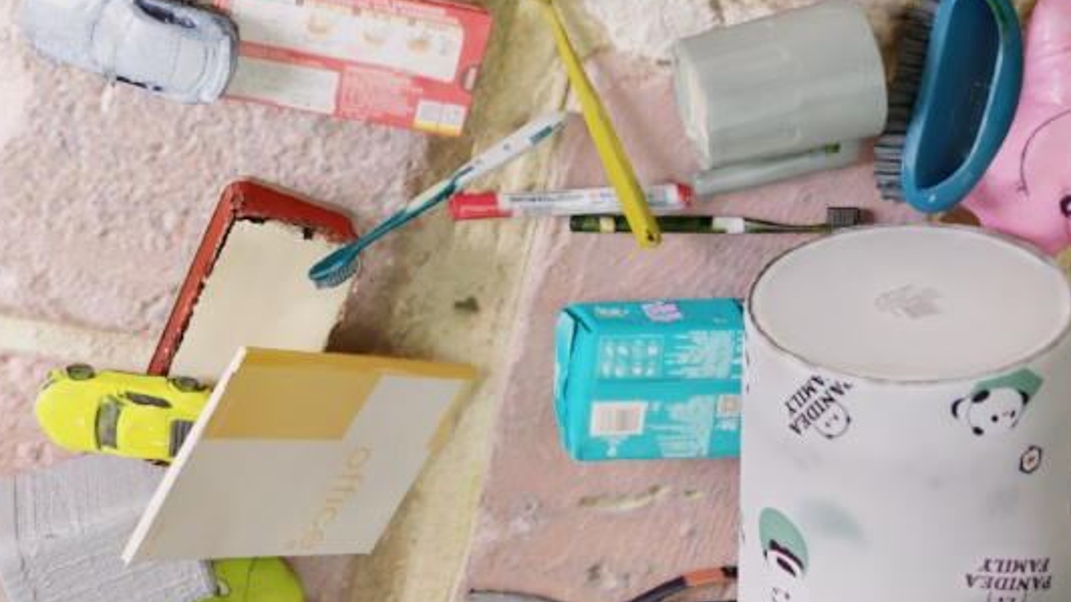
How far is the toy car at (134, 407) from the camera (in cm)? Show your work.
Edges: (36, 397), (198, 417)
True size across the view ~ 9.1 cm
Size in pixels = sqrt((198 - 36)**2 + (417 - 397)**2) = 163 px
Focal length ~ 1850 px
Depth = focal length * true size / size in pixels = 1850 * 9.1 / 163 = 103.3 cm
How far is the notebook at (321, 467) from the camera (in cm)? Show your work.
Edges: (123, 556), (475, 369)
True size across the view ~ 23.2 cm
Size in pixels = sqrt((475 - 123)**2 + (556 - 369)**2) = 399 px
Depth = focal length * true size / size in pixels = 1850 * 23.2 / 399 = 107.6 cm
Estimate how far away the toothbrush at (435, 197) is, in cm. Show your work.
Edges: (314, 283), (567, 113)
True size across the view ~ 17.2 cm
Size in pixels = sqrt((567 - 314)**2 + (283 - 113)**2) = 305 px
Depth = focal length * true size / size in pixels = 1850 * 17.2 / 305 = 104.3 cm
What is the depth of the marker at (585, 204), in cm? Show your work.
Edges: (448, 209), (693, 197)
True size across the view ~ 14.6 cm
Size in pixels = sqrt((693 - 448)**2 + (209 - 197)**2) = 245 px
Depth = focal length * true size / size in pixels = 1850 * 14.6 / 245 = 110.2 cm
